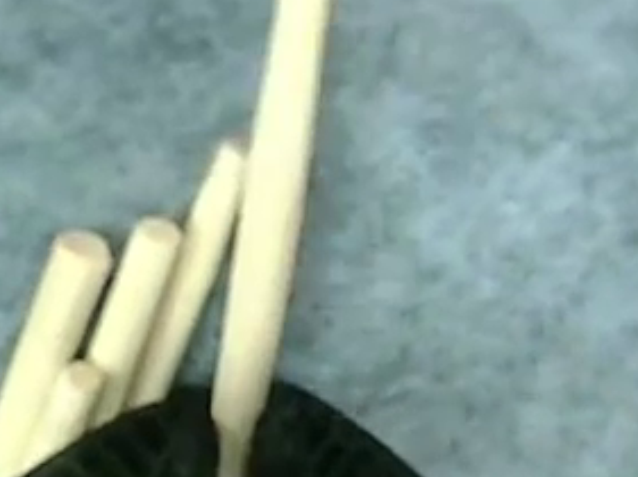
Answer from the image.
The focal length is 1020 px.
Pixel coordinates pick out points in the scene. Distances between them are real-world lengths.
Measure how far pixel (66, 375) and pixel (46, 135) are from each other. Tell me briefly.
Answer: Around 2.9 centimeters, point to point.
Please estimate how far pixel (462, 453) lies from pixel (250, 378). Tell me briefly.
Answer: About 3.5 centimeters.
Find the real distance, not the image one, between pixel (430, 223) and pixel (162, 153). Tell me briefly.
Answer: Best guess: 2.9 centimeters.
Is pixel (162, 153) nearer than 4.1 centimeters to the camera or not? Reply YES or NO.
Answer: NO
